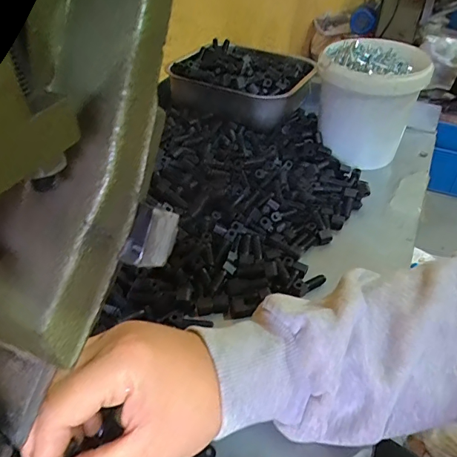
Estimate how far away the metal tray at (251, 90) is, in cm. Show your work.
Opposite edges: (168, 66), (304, 98)
Physical span ~ 19.3 cm
Span in the image = sqrt((304 - 168)**2 + (98 - 66)**2) = 140 px
Focal length ~ 420 px
Distance from the camera = focal length * physical span / span in the image = 420 * 19.3 / 140 = 57.9 cm
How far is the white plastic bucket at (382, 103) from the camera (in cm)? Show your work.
Opposite edges: (375, 38), (375, 169)
Physical span ~ 16.1 cm
Span in the image = 169 - 38 = 131 px
Distance from the camera = focal length * physical span / span in the image = 420 * 16.1 / 131 = 51.6 cm
